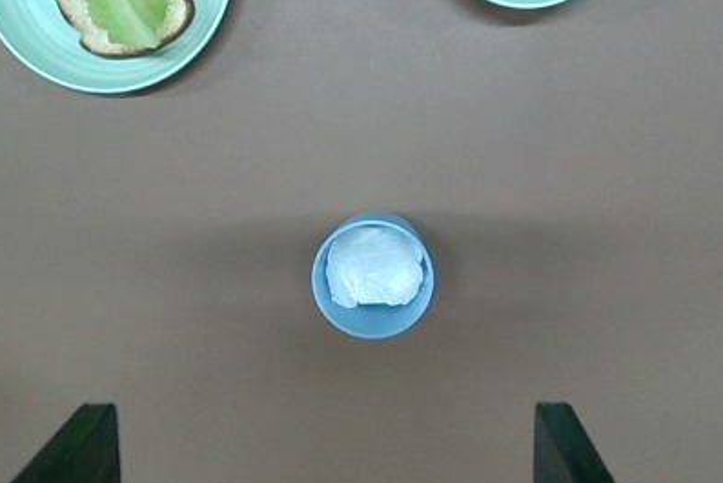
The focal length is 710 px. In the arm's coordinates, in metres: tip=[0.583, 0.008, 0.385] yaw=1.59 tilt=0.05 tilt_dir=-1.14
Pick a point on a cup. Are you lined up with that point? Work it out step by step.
Cup: pixel (374, 276)
Spot straight below the gripper: (385, 176)
Error right in the image ≈ -0.006 m
Error up in the image ≈ -0.060 m
Image right, in the arm's axes = (cos(yaw), sin(yaw)) = (cos(1.59), sin(1.59)) = (-0.019, 1.000)
Image up, in the arm's axes = (-sin(yaw), cos(yaw)) = (-1.000, -0.019)
Move = error right * image right + error up * image up = -0.006 * (-0.019, 1.000) + (-0.060) * (-1.000, -0.019) = (0.060, -0.005) m
Goal = tip + move = (0.583, 0.008) + (0.060, -0.005) = (0.643, 0.003) m
Distance to move = sqrt(0.060^2 + (-0.005)^2) = 0.060 m
Lined up (within 0.02 m)? 0.060 >= 0.02, so no
